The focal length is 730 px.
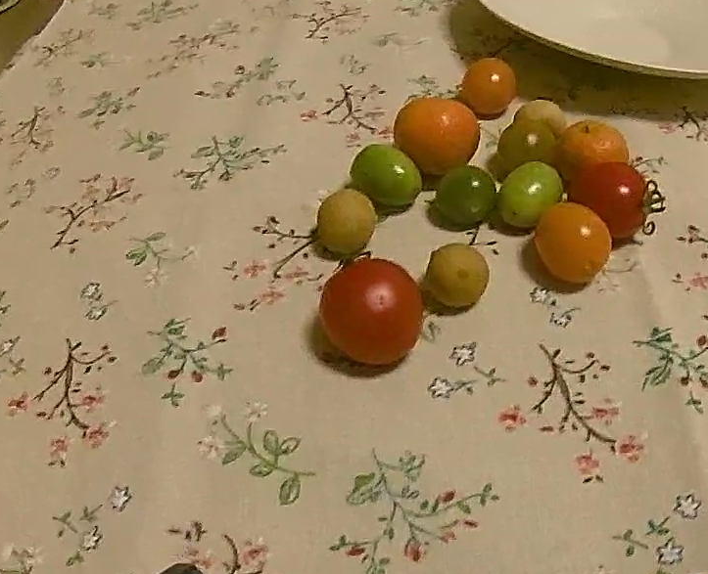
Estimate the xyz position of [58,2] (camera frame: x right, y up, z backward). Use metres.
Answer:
(-0.624, 0.612, -1.362)

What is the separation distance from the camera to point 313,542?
0.23m

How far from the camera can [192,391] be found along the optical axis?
0.902 ft

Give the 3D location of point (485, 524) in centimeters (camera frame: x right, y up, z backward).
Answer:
(4.3, -7.8, -22.8)

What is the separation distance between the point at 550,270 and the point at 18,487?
0.23m

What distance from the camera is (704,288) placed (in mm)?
298

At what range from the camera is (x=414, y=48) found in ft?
1.45

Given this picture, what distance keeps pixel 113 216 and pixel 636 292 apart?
248 mm

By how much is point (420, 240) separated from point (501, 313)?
0.178ft

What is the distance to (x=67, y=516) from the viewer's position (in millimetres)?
240

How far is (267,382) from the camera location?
10.85 inches

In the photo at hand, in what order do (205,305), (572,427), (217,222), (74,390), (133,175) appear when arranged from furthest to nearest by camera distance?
(133,175), (217,222), (205,305), (74,390), (572,427)

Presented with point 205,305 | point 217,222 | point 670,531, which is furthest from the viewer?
point 217,222

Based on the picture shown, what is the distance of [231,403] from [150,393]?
3.3cm

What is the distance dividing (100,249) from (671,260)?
0.27 meters

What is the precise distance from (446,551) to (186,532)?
0.09m

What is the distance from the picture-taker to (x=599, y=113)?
1.267 ft

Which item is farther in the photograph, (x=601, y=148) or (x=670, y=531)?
(x=601, y=148)

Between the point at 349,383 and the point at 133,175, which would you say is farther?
the point at 133,175

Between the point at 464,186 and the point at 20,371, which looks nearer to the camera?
the point at 20,371

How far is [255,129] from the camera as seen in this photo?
38.8cm

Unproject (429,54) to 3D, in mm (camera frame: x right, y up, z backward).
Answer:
(43, 145, -434)

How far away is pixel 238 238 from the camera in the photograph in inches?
13.11
